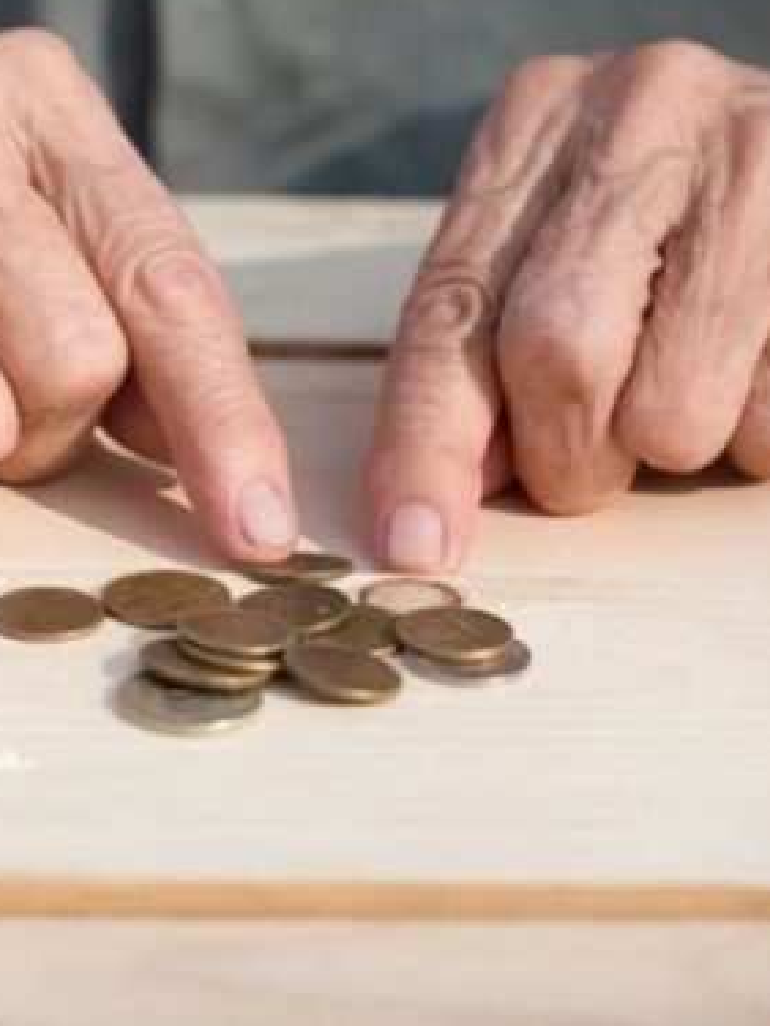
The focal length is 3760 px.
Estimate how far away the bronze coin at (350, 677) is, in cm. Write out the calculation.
Edge pixels: (282, 662), (402, 686)
Real size ≈ 2.1 cm
Size in the image = √((402 − 282)² + (686 − 662)²) = 122 px
Depth = focal length × real size / size in the image = 3760 × 2.1 / 122 = 64.7 cm
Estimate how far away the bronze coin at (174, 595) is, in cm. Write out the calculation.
Edge pixels: (102, 605), (231, 593)
Real size ≈ 2.4 cm
Size in the image = √((231 − 102)² + (605 − 593)²) = 130 px
Depth = focal length × real size / size in the image = 3760 × 2.4 / 130 = 69.4 cm
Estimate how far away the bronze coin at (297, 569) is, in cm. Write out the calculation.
Edge pixels: (239, 569), (354, 566)
Real size ≈ 2.2 cm
Size in the image = √((354 − 239)² + (569 − 566)²) = 115 px
Depth = focal length × real size / size in the image = 3760 × 2.2 / 115 = 71.9 cm
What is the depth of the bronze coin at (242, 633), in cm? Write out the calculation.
Edge pixels: (178, 627), (294, 638)
Real size ≈ 2.1 cm
Size in the image = √((294 − 178)² + (638 − 627)²) = 117 px
Depth = focal length × real size / size in the image = 3760 × 2.1 / 117 = 67.5 cm
